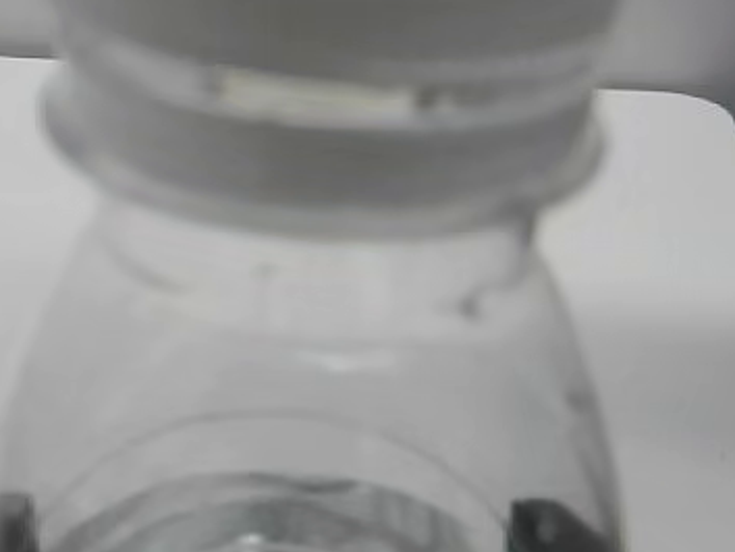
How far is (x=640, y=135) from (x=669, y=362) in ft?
0.595

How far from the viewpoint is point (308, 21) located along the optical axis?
0.464 m

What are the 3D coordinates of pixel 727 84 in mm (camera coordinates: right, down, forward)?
(167, -89, 504)

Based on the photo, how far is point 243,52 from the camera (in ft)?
1.526

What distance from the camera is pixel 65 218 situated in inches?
15.05

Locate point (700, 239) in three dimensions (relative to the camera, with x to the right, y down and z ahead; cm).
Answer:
(11.6, -1.2, 37.4)

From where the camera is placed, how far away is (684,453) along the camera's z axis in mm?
266

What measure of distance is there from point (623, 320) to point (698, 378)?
3.2 centimetres

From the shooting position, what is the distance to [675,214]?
0.392m

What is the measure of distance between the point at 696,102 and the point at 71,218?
298 mm

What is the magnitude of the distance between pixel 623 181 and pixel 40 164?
0.238 meters

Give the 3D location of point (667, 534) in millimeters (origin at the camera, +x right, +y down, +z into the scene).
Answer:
(67, 58, 238)

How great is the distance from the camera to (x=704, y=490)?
0.253 m

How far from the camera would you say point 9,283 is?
0.335 m

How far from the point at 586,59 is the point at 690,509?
299 millimetres

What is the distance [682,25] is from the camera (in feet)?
1.613

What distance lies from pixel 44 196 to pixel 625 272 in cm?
22.1

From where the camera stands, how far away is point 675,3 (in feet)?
1.598
